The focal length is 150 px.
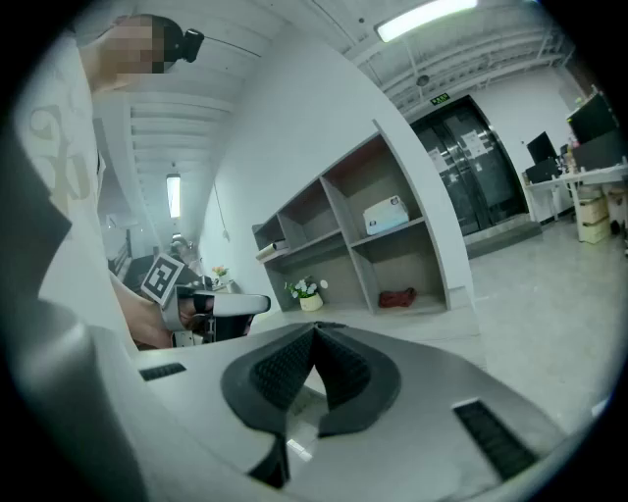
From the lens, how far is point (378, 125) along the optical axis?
1.156ft

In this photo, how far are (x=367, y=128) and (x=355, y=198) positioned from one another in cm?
29.8

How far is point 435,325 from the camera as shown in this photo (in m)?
0.310

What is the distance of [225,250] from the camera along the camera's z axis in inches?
73.49

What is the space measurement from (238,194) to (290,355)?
1527mm

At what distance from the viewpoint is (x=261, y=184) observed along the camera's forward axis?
1018 millimetres

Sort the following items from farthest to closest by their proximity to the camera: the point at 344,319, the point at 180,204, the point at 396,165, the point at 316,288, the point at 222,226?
the point at 180,204
the point at 222,226
the point at 316,288
the point at 344,319
the point at 396,165

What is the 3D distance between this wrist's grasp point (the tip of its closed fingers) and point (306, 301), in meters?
0.721

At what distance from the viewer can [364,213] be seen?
0.479m

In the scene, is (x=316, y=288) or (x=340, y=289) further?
(x=316, y=288)

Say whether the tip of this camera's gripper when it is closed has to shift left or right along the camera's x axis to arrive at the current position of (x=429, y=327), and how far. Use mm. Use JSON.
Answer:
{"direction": "right", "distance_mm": 318}

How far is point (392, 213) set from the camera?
0.425 m

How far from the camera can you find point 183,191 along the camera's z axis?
6.600ft

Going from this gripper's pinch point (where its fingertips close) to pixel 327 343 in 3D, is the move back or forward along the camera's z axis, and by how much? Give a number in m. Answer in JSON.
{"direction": "back", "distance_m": 0.020}

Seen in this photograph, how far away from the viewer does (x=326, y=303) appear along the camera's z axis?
822 mm

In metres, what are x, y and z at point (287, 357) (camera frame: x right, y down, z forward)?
(-0.015, 0.062, 0.071)

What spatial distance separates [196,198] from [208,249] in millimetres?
1019

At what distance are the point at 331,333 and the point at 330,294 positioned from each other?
0.748 metres

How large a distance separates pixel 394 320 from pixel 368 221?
34.0cm

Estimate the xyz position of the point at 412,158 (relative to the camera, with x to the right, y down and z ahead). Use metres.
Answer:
(0.344, -0.315, 0.417)

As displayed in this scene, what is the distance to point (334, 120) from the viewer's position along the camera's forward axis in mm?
559

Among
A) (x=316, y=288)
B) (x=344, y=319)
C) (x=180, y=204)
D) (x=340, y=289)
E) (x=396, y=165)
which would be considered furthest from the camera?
(x=180, y=204)

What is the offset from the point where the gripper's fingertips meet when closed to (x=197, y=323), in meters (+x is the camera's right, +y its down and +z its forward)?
(-0.169, 0.061, 0.068)

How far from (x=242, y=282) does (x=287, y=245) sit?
1.209 metres

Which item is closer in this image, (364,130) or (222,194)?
(364,130)

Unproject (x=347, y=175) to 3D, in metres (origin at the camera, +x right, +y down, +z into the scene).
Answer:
(0.143, -0.308, 0.588)

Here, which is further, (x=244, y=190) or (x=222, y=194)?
(x=222, y=194)
